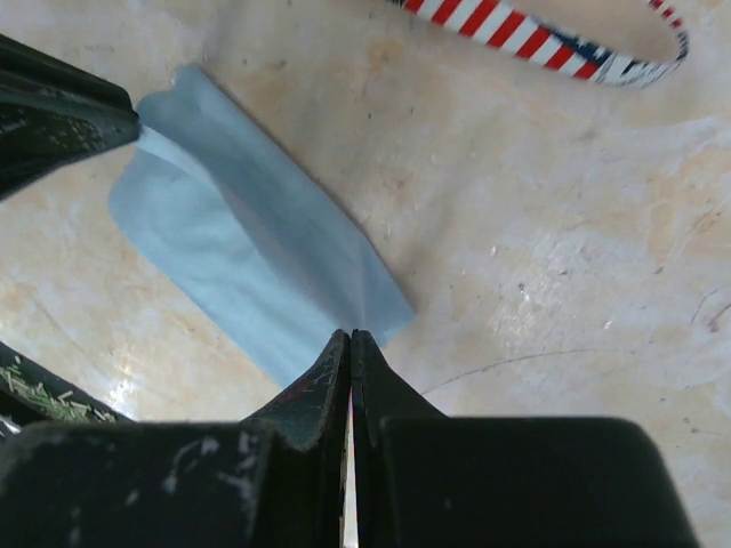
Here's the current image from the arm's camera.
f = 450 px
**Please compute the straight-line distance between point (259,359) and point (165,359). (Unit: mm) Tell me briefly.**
Estimated: 50 millimetres.

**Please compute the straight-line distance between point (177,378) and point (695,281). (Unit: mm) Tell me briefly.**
Estimated: 227 millimetres.

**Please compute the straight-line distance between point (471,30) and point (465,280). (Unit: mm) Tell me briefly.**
Estimated: 93 millimetres.

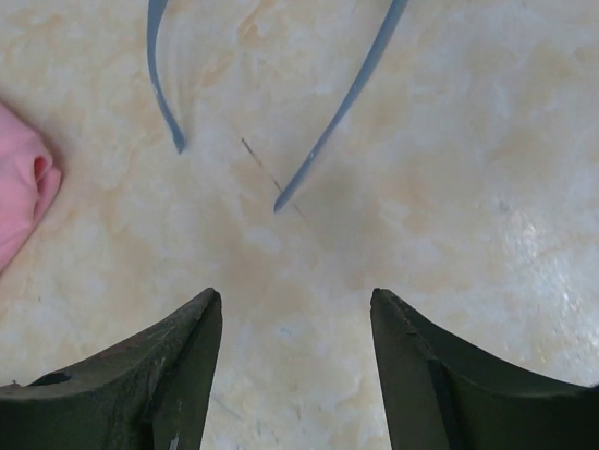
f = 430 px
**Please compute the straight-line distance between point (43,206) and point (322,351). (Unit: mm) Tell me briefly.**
Estimated: 212 millimetres.

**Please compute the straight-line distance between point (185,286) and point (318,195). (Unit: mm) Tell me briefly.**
Estimated: 104 millimetres.

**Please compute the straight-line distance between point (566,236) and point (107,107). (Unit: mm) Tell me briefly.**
Estimated: 289 millimetres.

